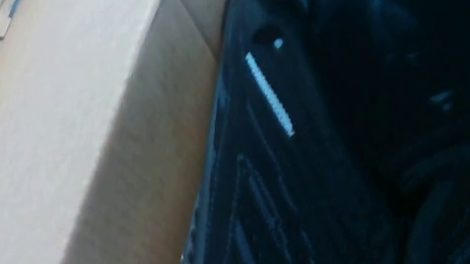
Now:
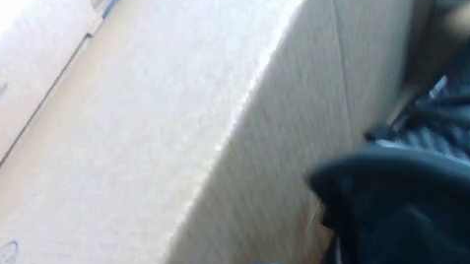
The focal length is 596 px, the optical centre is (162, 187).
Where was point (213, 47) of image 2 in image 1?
[84, 69]
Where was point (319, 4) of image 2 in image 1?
[168, 18]
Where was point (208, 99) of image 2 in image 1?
[78, 128]
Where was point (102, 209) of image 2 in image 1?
[5, 243]
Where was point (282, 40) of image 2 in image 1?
[133, 66]
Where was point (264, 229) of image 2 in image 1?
[154, 237]
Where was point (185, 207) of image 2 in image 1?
[60, 246]
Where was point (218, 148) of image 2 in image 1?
[84, 184]
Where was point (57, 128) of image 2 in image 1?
out of view
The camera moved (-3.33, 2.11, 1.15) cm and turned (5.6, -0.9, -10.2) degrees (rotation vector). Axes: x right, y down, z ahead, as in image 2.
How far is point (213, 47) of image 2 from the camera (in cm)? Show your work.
Match in image 1: (84, 69)
Lens distortion: small
Corrected for the turn = (84, 69) rotated by (-5.6, 0.9, 10.2) degrees = (111, 118)
Disparity in x = 111 - 213 = -102 px
Pixels from centre = 111 - 162 = -51 px
Depth = (focal length · move right - pixels from centre · move ahead) / disparity = (596 · (-3.33) - (-51) · 1.15) / (-102) = (-1984.68 - (-58.65)) / (-102) = -1926.03 / (-102) = 18.9 cm
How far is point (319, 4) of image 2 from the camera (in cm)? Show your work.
Match in image 1: (168, 18)
Lens distortion: small
Corrected for the turn = (168, 18) rotated by (-5.6, 0.9, 10.2) degrees = (201, 83)
Disparity in x = 201 - 319 = -118 px
Pixels from centre = 201 - 162 = 39 px
Depth = (focal length · move right - pixels from centre · move ahead) / disparity = (596 · (-3.33) - 39 · 1.15) / (-118) = (-1984.68 - 44.85) / (-118) = -2029.53 / (-118) = 17.2 cm
